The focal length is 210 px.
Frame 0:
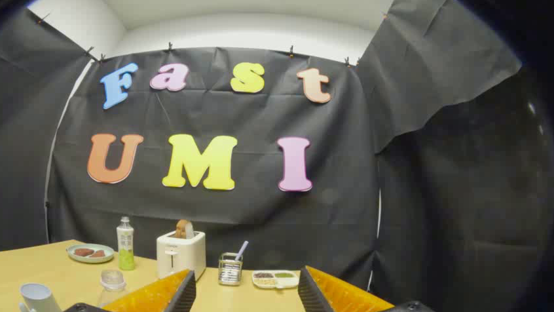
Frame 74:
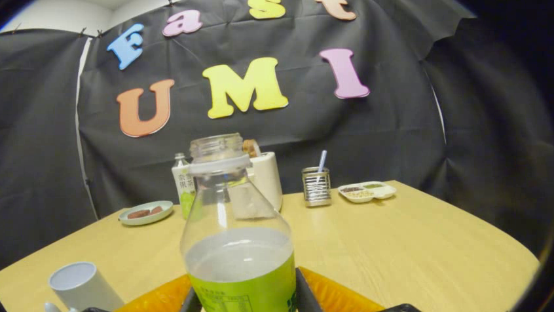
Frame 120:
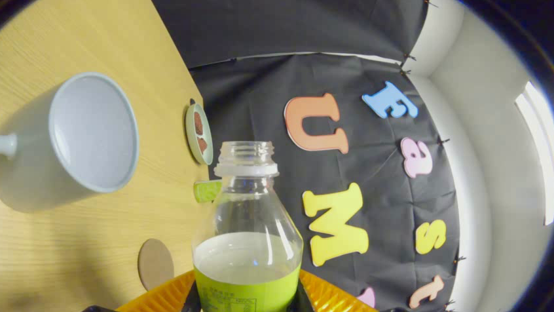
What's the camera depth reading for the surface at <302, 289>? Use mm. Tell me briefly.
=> Somewhere near 99 millimetres.
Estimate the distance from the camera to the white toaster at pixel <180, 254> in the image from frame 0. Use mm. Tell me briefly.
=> Its depth is about 505 millimetres.
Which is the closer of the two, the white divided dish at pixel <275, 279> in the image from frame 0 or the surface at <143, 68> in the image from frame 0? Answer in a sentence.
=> The white divided dish at pixel <275, 279> in the image from frame 0 is in front.
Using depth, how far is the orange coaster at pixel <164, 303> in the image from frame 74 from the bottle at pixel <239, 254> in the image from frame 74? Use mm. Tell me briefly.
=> Approximately 59 millimetres.
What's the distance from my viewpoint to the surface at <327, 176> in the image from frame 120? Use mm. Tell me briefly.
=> The depth is 834 millimetres.
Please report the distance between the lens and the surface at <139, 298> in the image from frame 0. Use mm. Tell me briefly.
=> Estimated at 69 millimetres.
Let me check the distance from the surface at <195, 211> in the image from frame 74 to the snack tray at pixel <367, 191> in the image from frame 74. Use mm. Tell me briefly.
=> Looks like 566 millimetres.
